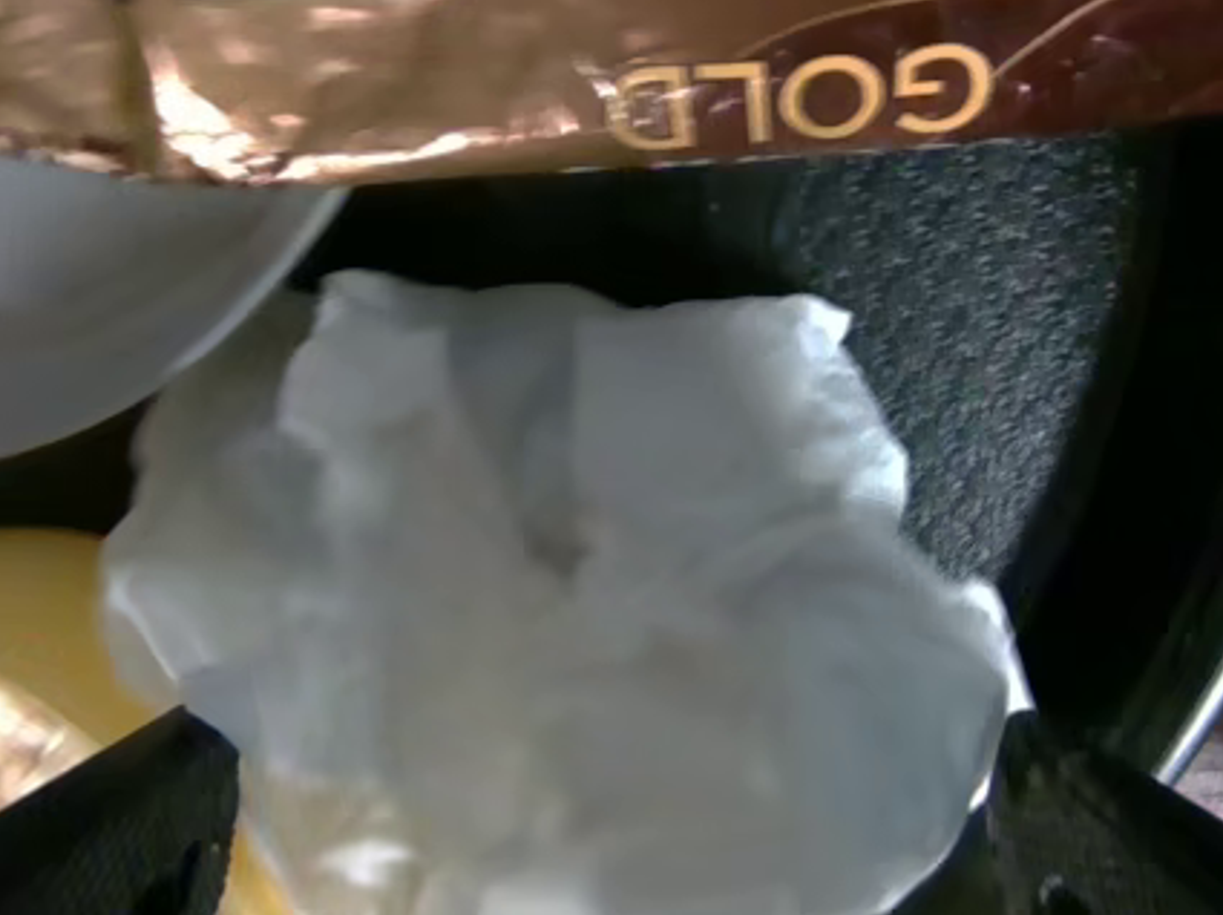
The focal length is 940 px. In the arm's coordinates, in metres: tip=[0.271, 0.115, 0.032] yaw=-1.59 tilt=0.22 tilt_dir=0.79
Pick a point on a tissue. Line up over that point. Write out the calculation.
Tissue: pixel (556, 559)
Where the gripper would land: (605, 754)
Gap right in the image ≈ -0.005 m
Gap up in the image ≈ 0.019 m
Image right, in the arm's axes = (cos(yaw), sin(yaw)) = (cos(-1.59), sin(-1.59)) = (-0.019, -1.000)
Image up, in the arm's axes = (-sin(yaw), cos(yaw)) = (1.000, -0.019)
Move = gap right × image right + gap up × image up = -0.005 × (-0.019, -1.000) + 0.019 × (1.000, -0.019) = (0.019, 0.005) m
Target = tip + move = (0.271, 0.115) + (0.019, 0.005) = (0.290, 0.120) m
Length of the move = √(0.019² + 0.005²) = 0.01965 m
Lined up to begin with (within 0.02 m)? 0.01965 < 0.02, so yes
